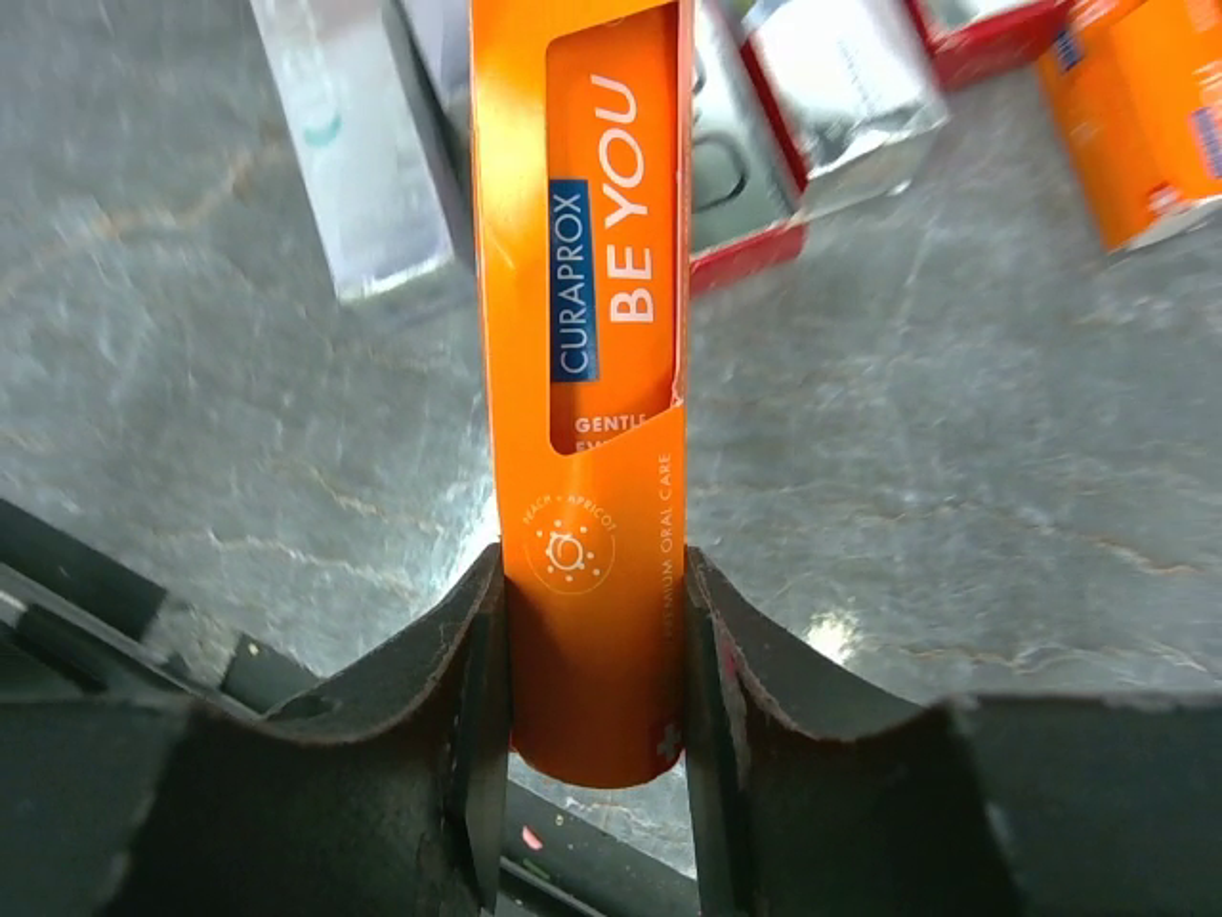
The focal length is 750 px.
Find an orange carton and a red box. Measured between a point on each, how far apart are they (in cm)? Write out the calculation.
Orange carton: at (579, 85), depth ≈ 11.0 cm
Red box: at (999, 42), depth ≈ 24.3 cm
Difference in the image plane ≈ 15.7 cm
Depth difference = 24.3 - 11.0 = 13.3 cm
Distance = sqrt(difference in the image plane^2 + depth difference^2) = sqrt(15.7^2 + 13.3^2) = 20.6 cm
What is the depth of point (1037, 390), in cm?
25.9
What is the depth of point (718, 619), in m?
0.104
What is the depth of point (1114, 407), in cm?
25.5
